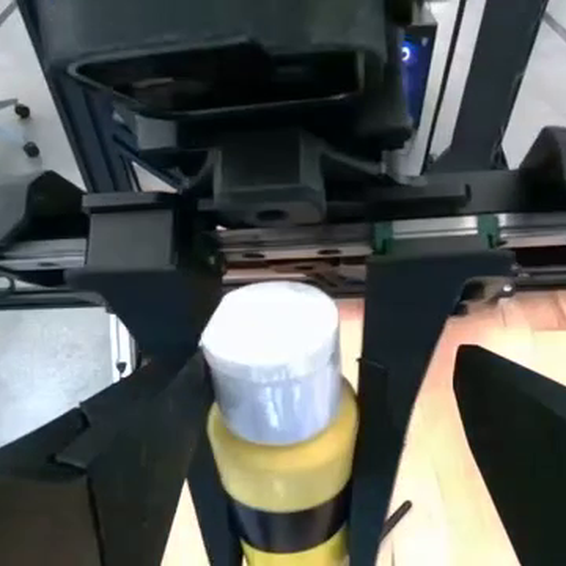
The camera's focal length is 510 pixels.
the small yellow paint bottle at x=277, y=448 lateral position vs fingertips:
left by 0.012 m
